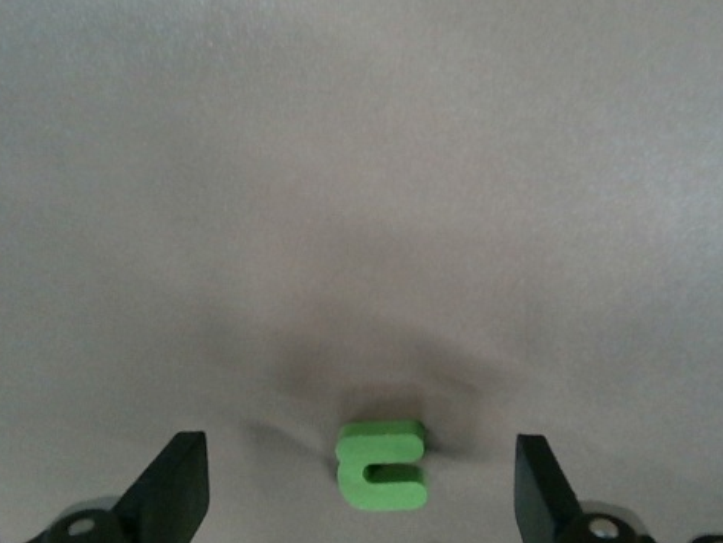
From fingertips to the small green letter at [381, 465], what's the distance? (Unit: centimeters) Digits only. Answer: 0.7
